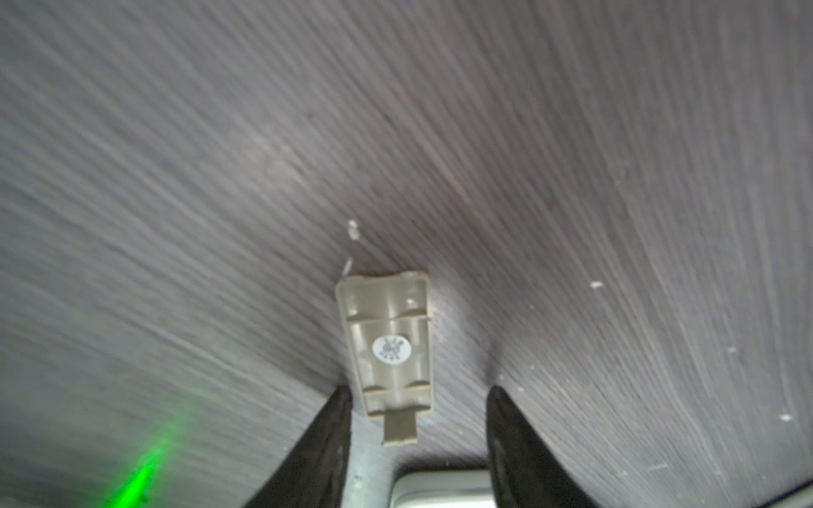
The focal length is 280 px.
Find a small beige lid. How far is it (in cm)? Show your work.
Position in the image: (390, 343)
Endpoints: (352, 362), (431, 355)
Size in the image = √((431 - 352)² + (362 - 355)²) = 79 px
Physical size ≈ 2.4 cm
Depth = focal length · physical size / size in the image = 280 · 2.4 / 79 = 8.5 cm
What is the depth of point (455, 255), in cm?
7.3
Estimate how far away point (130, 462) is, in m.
0.105
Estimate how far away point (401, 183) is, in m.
0.063
